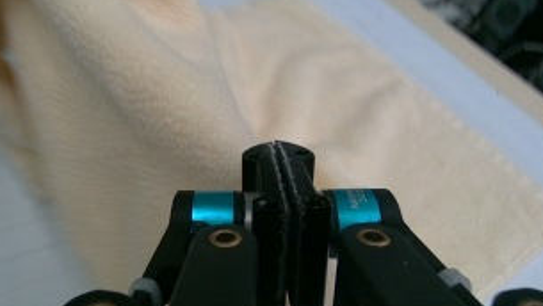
front-most of pixel <513, 130>, pixel <114, 45>: Pixel <114, 45>
excess range of pixel <419, 136> relative to pixel <13, 281>: 5.4 inches
true distance pixel <321, 15> to pixel <114, 45>: 13.3 inches
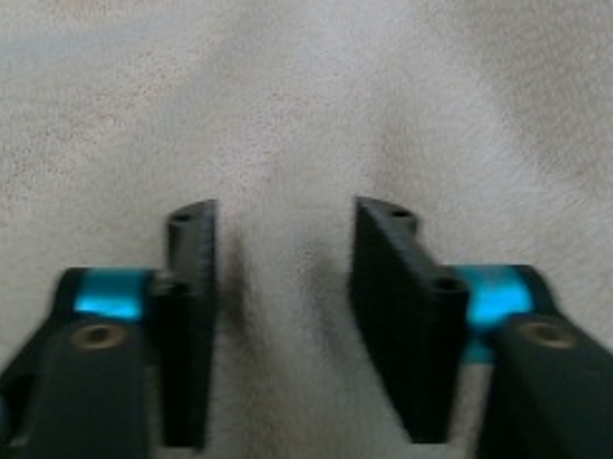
front-most of pixel <467, 243>, pixel <432, 417>: Pixel <432, 417>
excess range of pixel <583, 273> relative to pixel <427, 344>: 2.5 inches
true distance pixel <208, 41> to pixel <594, 213>: 4.6 inches
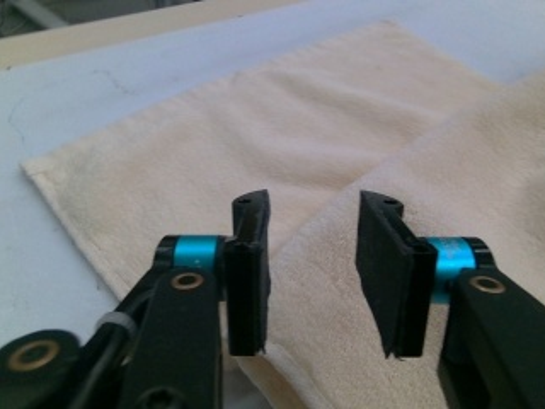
front-most of pixel <21, 132>, pixel <145, 40>: Pixel <21, 132>
true distance pixel <145, 40> to pixel <128, 309>: 11.8 inches
